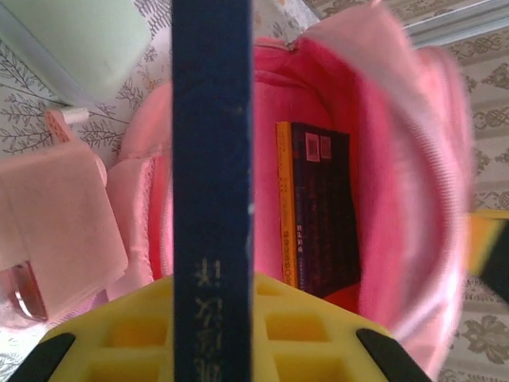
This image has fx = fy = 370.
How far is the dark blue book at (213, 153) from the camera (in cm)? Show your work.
Real span ≈ 1.0 cm
Edge pixels: (173, 154), (251, 153)
Span in the image = √((251 - 173)² + (154 - 153)²) = 78 px
Distance = focal length · real span / span in the image = 370 · 1.0 / 78 = 4.7 cm
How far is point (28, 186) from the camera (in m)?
0.17
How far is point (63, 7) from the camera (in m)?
0.20
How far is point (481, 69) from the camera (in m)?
0.65
